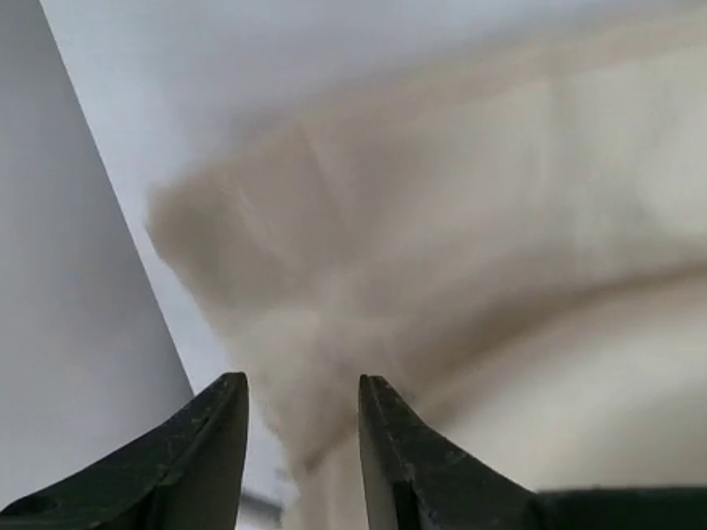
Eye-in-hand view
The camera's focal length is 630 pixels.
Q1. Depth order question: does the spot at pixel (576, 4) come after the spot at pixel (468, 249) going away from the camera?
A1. no

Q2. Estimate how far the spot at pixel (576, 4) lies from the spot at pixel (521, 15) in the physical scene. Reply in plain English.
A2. About 0.4 inches apart.

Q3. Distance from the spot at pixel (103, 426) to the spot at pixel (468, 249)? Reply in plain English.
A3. ~7.0 inches

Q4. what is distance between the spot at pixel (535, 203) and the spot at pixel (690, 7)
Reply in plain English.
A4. My estimate is 1.7 inches.

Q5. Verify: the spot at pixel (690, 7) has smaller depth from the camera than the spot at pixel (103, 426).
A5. yes

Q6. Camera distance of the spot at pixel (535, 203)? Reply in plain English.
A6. Somewhere near 5.3 inches.

